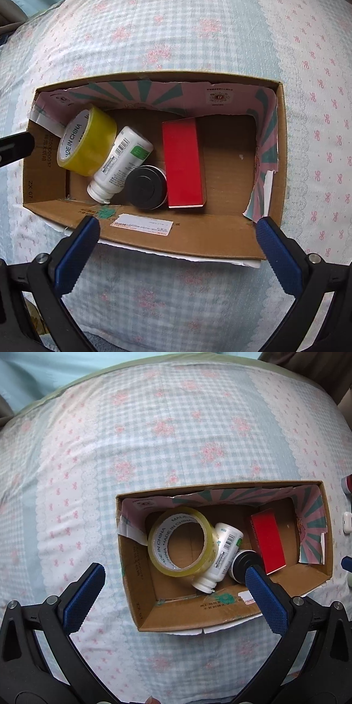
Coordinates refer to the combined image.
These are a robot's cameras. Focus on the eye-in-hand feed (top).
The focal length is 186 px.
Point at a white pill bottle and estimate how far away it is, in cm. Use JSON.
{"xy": [118, 167], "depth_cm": 22.3}
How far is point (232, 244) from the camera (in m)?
0.16
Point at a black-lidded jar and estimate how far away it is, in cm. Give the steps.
Location: (146, 187)
Endpoints: (145, 165), (145, 210)
Apparent span = 210 − 165 = 45 px
True span ≈ 5.3 cm
Distance from the camera = focal length × true span ÷ apparent span = 186 × 5.3 ÷ 45 = 21.9 cm
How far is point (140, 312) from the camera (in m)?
0.24
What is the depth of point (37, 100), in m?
0.20
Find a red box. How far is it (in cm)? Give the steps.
Location: (182, 161)
Endpoints: (180, 119), (187, 208)
Apparent span = √((187 − 180)² + (208 − 119)²) = 89 px
True span ≈ 10.4 cm
Distance from the camera = focal length × true span ÷ apparent span = 186 × 10.4 ÷ 89 = 21.7 cm
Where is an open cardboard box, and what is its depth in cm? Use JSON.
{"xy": [206, 240], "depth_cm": 17.2}
